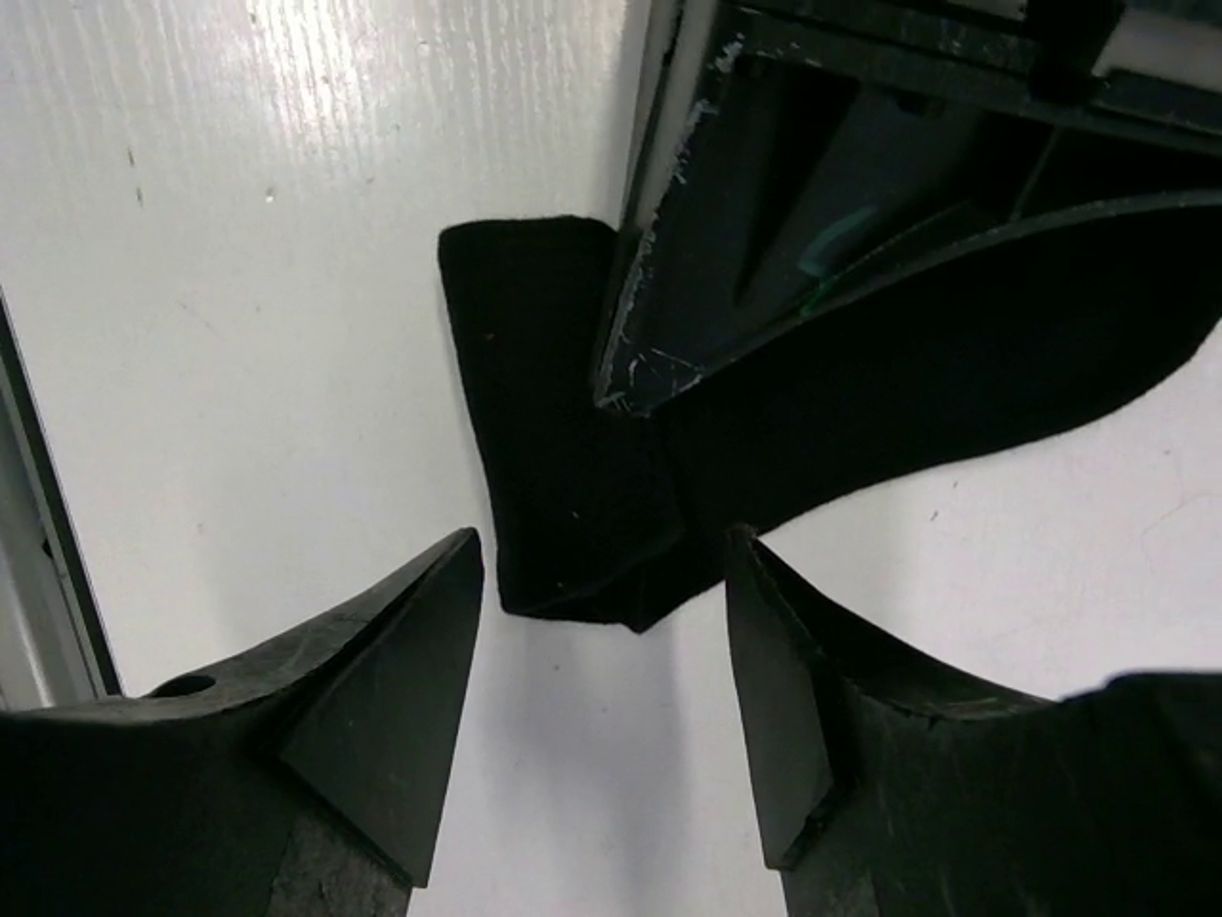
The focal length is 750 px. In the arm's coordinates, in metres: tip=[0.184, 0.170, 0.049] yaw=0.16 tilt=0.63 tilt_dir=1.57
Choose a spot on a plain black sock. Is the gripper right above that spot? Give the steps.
Plain black sock: pixel (545, 423)
Going straight down, the gripper lands at: (591, 499)
Gap right in the image ≈ -0.010 m
Gap up in the image ≈ 0.018 m
Image right, in the arm's axes = (cos(yaw), sin(yaw)) = (cos(0.16), sin(0.16)) = (0.987, 0.159)
Image up, in the arm's axes = (-sin(yaw), cos(yaw)) = (-0.159, 0.987)
Move = gap right × image right + gap up × image up = -0.010 × (0.987, 0.159) + 0.018 × (-0.159, 0.987) = (-0.013, 0.016) m
Target = tip + move = (0.184, 0.170) + (-0.013, 0.016) = (0.171, 0.186) m
Distance to move = √((-0.013)² + 0.016²) = 0.021 m
Lined up (within 0.02 m)? 0.021 ≥ 0.02, so no
